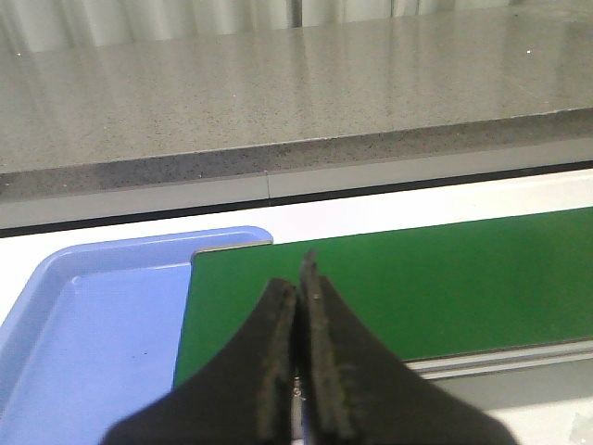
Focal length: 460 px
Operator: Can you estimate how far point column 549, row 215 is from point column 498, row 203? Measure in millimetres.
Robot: I'd say 140 mm.
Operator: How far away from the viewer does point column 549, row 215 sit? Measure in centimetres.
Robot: Roughly 44.3 cm.
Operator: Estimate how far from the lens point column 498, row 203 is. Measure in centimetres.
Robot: Depth: 58.1 cm.
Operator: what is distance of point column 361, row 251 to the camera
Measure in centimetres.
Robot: Close to 42.1 cm.
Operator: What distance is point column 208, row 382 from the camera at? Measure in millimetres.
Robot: That's 67 mm.
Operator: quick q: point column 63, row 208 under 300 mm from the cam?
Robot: No
